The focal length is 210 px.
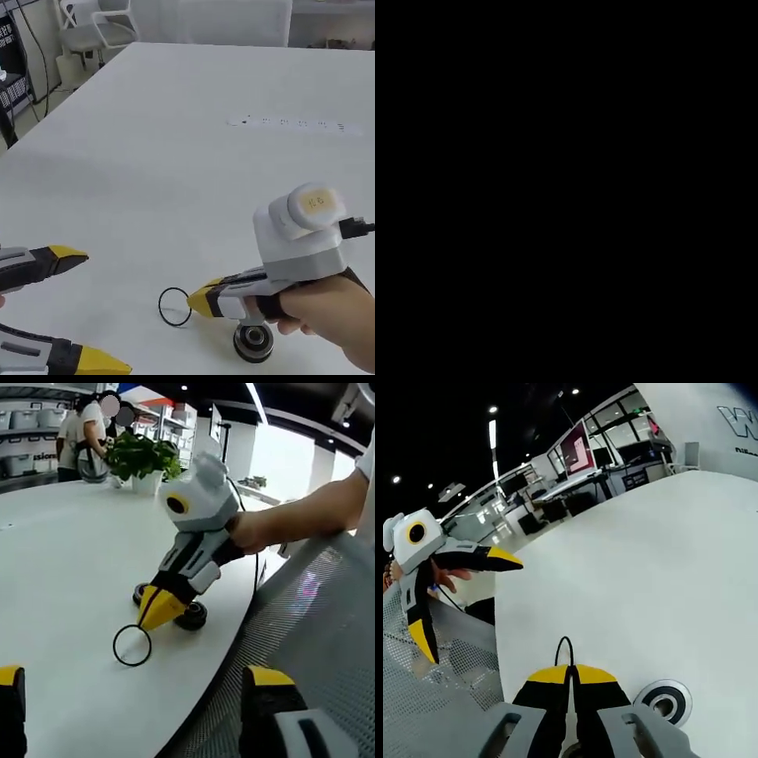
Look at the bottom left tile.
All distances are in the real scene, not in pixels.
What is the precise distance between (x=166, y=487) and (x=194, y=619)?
0.157 meters

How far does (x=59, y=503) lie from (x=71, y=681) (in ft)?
2.283

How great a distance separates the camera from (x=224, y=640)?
0.843ft

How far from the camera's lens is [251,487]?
4.369m

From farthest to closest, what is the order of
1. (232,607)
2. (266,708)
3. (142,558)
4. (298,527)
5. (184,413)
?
(184,413), (142,558), (232,607), (298,527), (266,708)

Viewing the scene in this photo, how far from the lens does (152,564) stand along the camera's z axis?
37.9cm

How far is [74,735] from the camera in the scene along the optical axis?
112mm

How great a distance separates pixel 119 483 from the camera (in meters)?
1.005

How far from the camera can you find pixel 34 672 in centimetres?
14.5

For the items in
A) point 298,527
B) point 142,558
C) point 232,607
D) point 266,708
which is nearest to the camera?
point 266,708

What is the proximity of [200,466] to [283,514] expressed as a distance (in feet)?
0.447

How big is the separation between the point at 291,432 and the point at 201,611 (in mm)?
6098

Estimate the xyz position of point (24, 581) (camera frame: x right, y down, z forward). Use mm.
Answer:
(-247, 16, 248)

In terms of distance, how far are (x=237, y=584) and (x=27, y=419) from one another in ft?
7.921

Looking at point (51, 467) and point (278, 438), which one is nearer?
point (51, 467)

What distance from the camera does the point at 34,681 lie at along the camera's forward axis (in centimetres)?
13.8

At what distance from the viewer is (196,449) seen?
509.8 centimetres

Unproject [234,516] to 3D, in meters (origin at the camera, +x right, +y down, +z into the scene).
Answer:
(0.060, -0.066, 0.248)

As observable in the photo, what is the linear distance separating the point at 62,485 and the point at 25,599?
100.4 centimetres

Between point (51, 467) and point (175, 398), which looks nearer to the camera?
point (51, 467)

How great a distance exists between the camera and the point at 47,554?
0.328m

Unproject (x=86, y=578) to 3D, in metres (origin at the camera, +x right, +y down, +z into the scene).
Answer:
(-0.156, 0.012, 0.298)

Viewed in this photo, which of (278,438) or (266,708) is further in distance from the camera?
(278,438)
